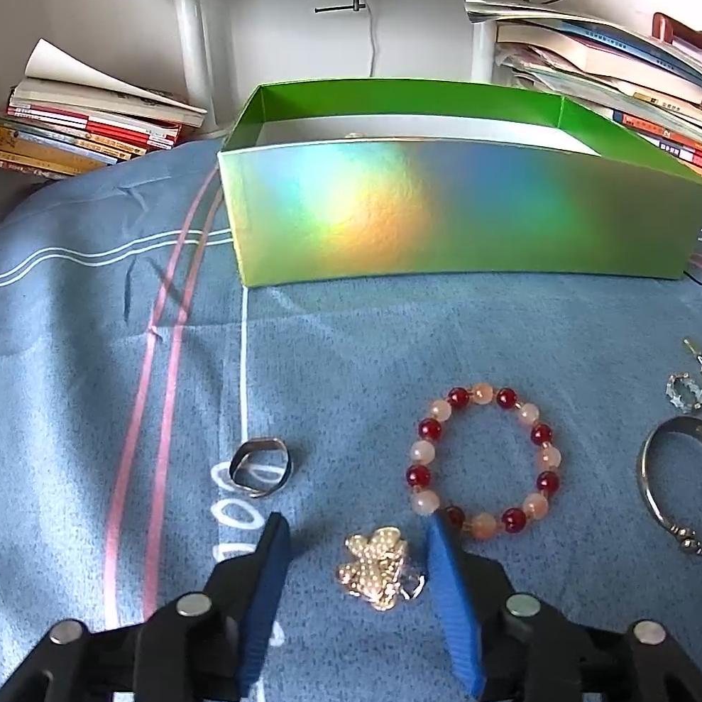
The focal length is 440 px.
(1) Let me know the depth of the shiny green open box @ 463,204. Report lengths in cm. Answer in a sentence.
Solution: The shiny green open box @ 463,204 lies at roughly 18.1 cm from the camera.
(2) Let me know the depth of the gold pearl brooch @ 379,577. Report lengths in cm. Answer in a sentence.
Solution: The gold pearl brooch @ 379,577 lies at roughly 11.6 cm from the camera.
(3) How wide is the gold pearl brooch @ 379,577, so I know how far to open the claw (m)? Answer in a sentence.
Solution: The span of the gold pearl brooch @ 379,577 from edge to edge is 0.021 m.
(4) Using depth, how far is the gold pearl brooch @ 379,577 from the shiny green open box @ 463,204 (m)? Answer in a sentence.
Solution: The real-world distance between the gold pearl brooch @ 379,577 and the shiny green open box @ 463,204 is approximately 0.162 m.
